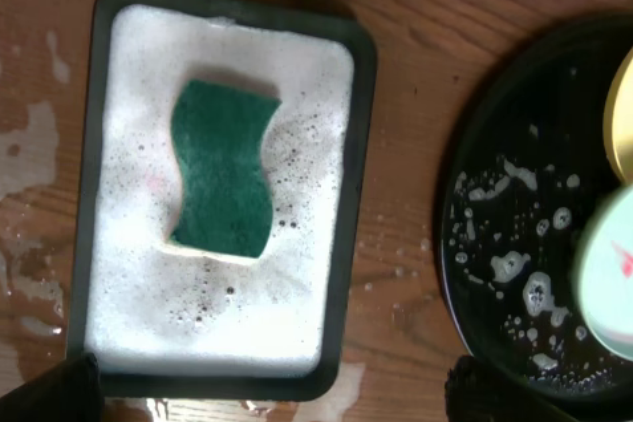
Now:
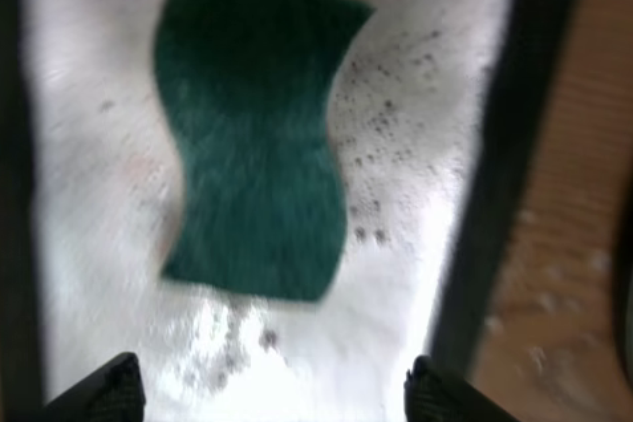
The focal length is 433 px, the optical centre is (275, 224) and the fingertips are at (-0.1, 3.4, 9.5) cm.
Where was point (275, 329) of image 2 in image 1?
[232, 286]
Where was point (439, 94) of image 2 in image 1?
[320, 146]
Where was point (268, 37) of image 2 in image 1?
[229, 115]
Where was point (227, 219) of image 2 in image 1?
[207, 207]
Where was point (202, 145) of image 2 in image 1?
[194, 167]
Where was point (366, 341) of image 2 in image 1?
[289, 294]
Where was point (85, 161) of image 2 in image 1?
[124, 178]
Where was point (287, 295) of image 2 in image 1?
[240, 252]
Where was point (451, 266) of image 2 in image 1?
[335, 243]
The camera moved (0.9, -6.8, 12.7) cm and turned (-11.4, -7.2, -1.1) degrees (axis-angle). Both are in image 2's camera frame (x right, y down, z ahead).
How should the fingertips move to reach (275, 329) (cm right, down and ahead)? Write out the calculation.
Same point in image 1: (232, 286)
Lens distortion: small
Without the rotation = (232, 286) rotated by (11.4, 7.2, 1.1) degrees = (287, 199)
Shift in y = 199 - 329 = -130 px
Pixels from centre = 199 - 224 = -25 px
Depth = (focal length × move down - pixels from centre × move ahead) / shift = (433 × (-6.8) - (-25) × 12.7) / (-130) = (-2944.4 - (-317.5)) / (-130) = -2626.9 / (-130) = 20.2 cm
Right of the camera = (x - centre x) × depth / focal length = (275 - 275) × 20.2 / 433 = 0.0 cm
Down from the camera = (y - centre y) × depth / focal length = (329 - 224) × 20.2 / 433 = 4.9 cm
Offset = (right, down, depth) - fingertips = (0.0, 4.9, 20.2) - (-0.1, 3.4, 9.5) = (0.1, 1.5, 10.7) cm
If I closed now, would that point be between the fingertips? no
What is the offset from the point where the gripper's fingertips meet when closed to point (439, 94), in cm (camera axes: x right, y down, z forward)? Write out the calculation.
Same point in image 1: (320, 146)
Lens distortion: small
Without the rotation = (320, 146) rotated by (11.4, 7.2, 1.1) degrees = (383, 51)
Shift in x = 383 - 439 = -56 px
Pixels from centre = 383 - 275 = 108 px
Depth = (focal length × move right - pixels from centre × move ahead) / shift = (433 × 0.9 - 108 × 12.7) / (-56) = (389.7 - 1371.6) / (-56) = -981.9 / (-56) = 17.5 cm
Right of the camera = (x - centre x) × depth / focal length = (439 - 275) × 17.5 / 433 = 6.6 cm
Down from the camera = (y - centre y) × depth / focal length = (94 - 224) × 17.5 / 433 = -5.3 cm
Offset = (right, down, depth) - fingertips = (6.6, -5.3, 17.5) - (-0.1, 3.4, 9.5) = (6.7, -8.7, 8.0) cm
If I closed now, would that point be between the fingertips? no
